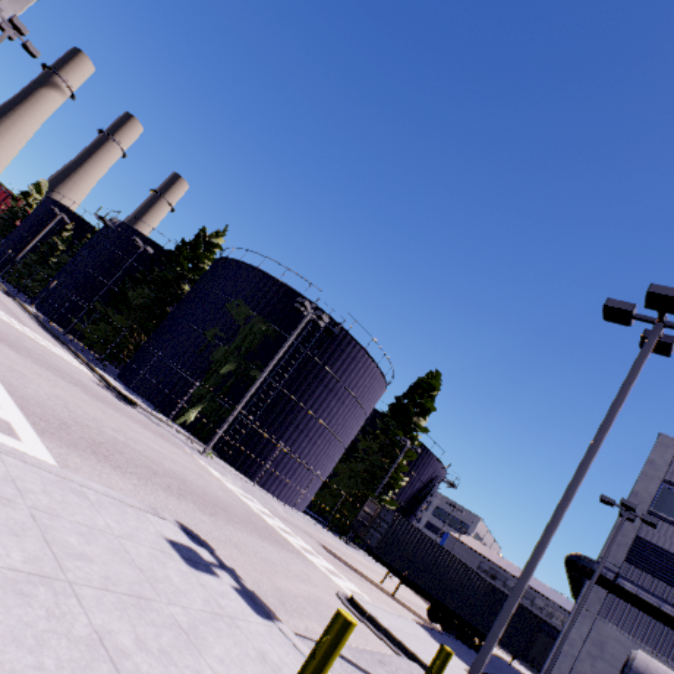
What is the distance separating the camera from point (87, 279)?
45409 mm

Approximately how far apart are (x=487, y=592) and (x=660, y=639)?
25.7ft

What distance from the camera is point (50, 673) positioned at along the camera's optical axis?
284 cm

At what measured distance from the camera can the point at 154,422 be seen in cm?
2383

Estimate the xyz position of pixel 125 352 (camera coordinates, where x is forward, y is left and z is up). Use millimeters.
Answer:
(39558, 18422, -1349)

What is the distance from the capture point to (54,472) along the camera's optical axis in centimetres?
615

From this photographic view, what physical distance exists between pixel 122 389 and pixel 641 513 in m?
28.2

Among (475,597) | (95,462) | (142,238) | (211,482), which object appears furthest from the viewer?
(142,238)

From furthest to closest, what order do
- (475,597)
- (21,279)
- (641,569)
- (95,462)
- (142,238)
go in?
(21,279)
(142,238)
(475,597)
(641,569)
(95,462)

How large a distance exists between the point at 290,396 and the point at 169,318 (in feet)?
39.3

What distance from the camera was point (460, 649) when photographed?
849 inches

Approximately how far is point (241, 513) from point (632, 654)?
39.1 feet

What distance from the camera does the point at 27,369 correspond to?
13.3 m

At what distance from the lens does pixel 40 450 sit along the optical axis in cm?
757

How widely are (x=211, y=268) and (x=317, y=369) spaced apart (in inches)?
491

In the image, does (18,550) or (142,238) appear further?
(142,238)

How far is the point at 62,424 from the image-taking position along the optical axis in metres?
10.3

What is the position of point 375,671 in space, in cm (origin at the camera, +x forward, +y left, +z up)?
(880, -71, -638)

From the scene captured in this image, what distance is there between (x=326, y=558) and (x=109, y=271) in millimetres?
37097

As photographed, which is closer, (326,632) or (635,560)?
(326,632)

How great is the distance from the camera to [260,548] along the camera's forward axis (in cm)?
1269

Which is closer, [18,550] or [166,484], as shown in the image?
[18,550]

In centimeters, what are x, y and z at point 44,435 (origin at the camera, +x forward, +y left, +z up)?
(851, 553, -187)
